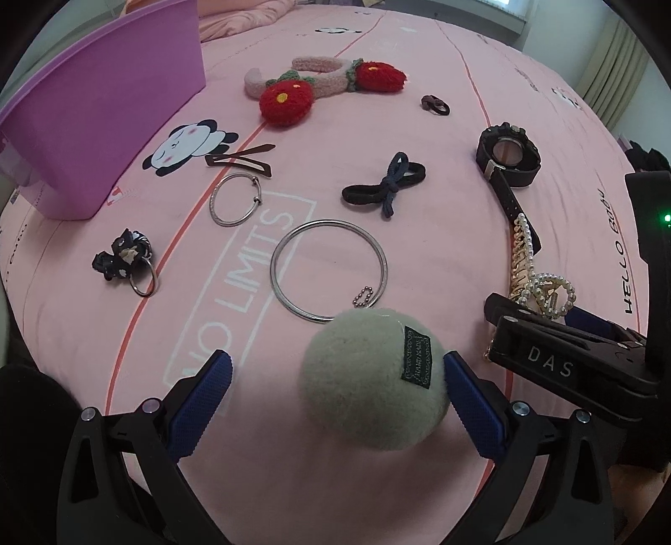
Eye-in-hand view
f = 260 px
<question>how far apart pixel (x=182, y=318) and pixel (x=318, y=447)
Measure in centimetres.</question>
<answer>About 11.2 centimetres, straight-line.</answer>
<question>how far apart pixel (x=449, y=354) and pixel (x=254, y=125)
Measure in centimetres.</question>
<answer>About 26.6 centimetres, straight-line.</answer>
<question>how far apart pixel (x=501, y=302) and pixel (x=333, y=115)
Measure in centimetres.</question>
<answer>About 23.5 centimetres, straight-line.</answer>
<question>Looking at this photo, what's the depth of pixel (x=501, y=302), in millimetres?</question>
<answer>I'd say 133 millimetres.</answer>
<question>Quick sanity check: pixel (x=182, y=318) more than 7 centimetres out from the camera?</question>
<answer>yes</answer>
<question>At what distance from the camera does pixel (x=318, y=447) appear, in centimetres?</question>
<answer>Looks like 11.5 centimetres.</answer>
